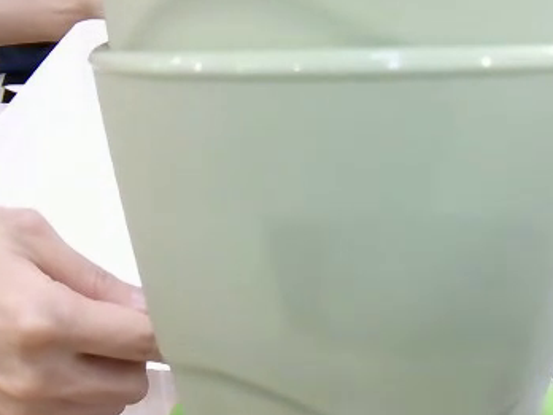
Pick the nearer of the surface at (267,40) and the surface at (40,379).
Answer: The surface at (267,40) is nearer.
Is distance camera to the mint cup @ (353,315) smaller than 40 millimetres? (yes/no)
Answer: No
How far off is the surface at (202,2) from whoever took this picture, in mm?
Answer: It's about 62 millimetres away.
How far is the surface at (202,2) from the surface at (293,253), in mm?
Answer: Somewhere around 30 millimetres.
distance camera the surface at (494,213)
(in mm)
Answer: Maybe 64 millimetres.
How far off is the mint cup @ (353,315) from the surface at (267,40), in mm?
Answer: I get 34 millimetres.
